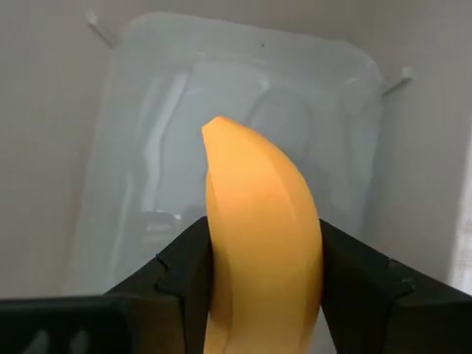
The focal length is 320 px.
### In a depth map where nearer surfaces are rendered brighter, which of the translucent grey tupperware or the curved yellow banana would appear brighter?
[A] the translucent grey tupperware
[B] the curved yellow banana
[B]

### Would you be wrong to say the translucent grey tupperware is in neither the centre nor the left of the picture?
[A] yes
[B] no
[A]

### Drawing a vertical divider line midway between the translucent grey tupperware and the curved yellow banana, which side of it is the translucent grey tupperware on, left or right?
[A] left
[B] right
[A]

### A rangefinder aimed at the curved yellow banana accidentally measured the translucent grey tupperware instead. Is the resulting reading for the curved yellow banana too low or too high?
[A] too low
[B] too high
[B]

